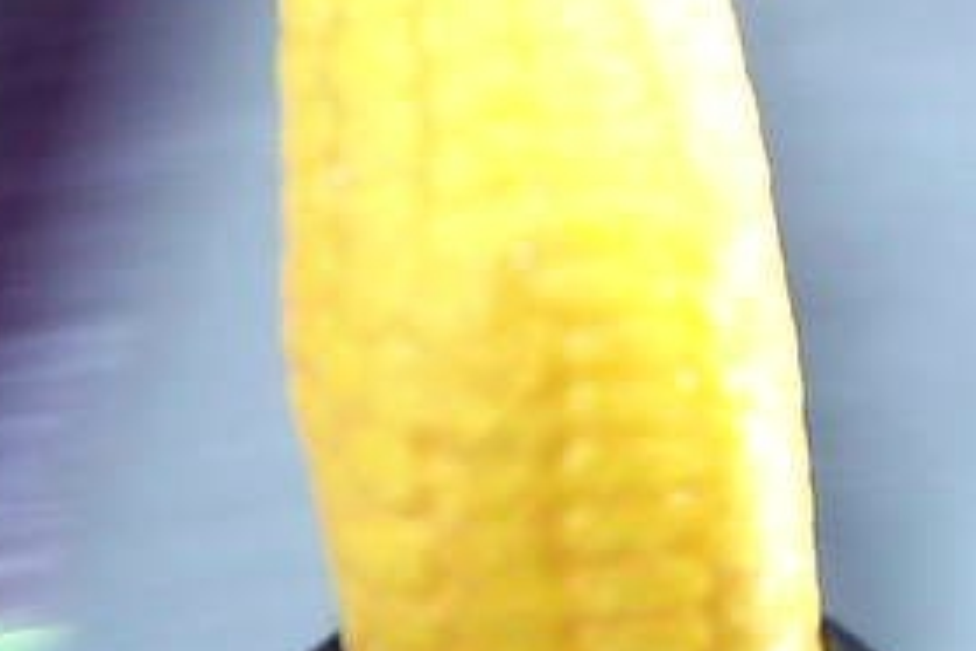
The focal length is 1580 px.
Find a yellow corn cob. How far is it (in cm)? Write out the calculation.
Location: (536, 299)
Edge pixels: (317, 480), (800, 425)
Apparent size = √((800 - 317)² + (480 - 425)²) = 486 px
Actual size ≈ 3.3 cm
Depth = focal length · actual size / apparent size = 1580 · 3.3 / 486 = 10.7 cm
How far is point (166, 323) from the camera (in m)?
0.299
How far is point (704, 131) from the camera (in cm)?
10.5
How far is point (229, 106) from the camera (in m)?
0.306
